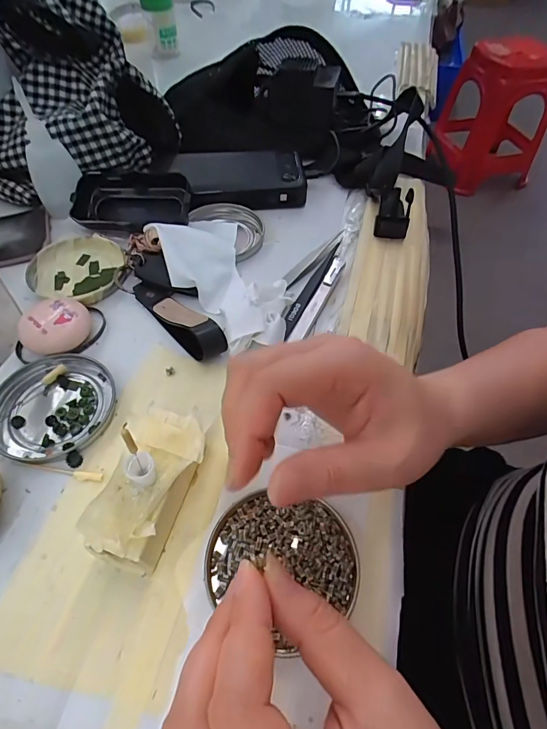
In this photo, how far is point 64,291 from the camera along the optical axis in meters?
0.337

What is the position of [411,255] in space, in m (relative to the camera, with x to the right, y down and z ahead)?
(0.126, -0.100, 0.369)

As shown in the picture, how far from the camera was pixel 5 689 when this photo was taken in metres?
0.188

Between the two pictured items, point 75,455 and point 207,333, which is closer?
point 75,455

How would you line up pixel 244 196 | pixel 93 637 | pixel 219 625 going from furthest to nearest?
pixel 244 196
pixel 93 637
pixel 219 625

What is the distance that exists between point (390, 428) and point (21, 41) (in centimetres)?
45.7

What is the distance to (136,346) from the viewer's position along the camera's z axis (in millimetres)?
308

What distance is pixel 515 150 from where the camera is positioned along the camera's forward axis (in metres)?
1.830

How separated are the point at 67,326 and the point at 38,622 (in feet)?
0.598

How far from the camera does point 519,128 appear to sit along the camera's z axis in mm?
1761

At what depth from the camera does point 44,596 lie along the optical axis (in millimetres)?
210

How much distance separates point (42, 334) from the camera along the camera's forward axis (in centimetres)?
28.4

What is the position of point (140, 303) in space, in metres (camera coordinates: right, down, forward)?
(-0.108, -0.050, 0.327)

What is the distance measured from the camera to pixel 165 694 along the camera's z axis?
0.188 m

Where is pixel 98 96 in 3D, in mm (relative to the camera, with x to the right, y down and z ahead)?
(-157, -240, 360)

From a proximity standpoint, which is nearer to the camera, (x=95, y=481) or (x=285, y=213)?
(x=95, y=481)

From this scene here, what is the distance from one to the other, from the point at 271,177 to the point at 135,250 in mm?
155

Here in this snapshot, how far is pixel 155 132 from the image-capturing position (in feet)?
1.386

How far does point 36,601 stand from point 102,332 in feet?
0.594

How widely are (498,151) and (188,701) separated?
7.483 feet

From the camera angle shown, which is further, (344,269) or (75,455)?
(344,269)

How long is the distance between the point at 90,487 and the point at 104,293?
0.162 metres

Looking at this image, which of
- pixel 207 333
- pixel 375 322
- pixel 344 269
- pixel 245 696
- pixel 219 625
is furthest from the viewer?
pixel 344 269
